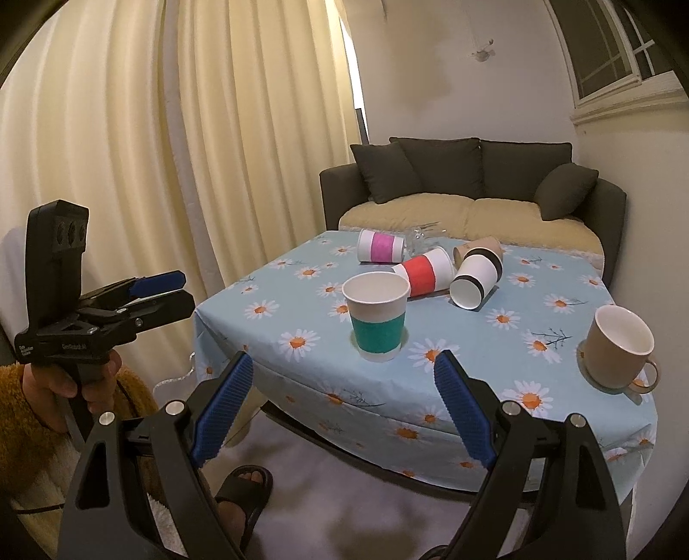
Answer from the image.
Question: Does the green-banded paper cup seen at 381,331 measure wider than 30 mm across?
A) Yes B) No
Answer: A)

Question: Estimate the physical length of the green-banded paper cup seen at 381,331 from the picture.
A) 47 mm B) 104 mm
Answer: B)

